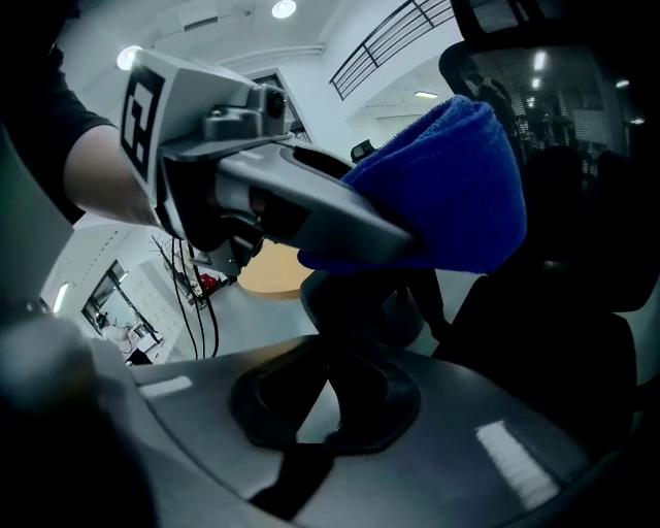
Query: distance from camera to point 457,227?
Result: 8.3 cm
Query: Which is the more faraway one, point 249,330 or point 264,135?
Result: point 249,330
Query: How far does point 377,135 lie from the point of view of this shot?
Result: 401.7 cm
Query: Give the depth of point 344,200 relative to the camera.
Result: 8.3 cm
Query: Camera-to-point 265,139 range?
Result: 9.7 cm
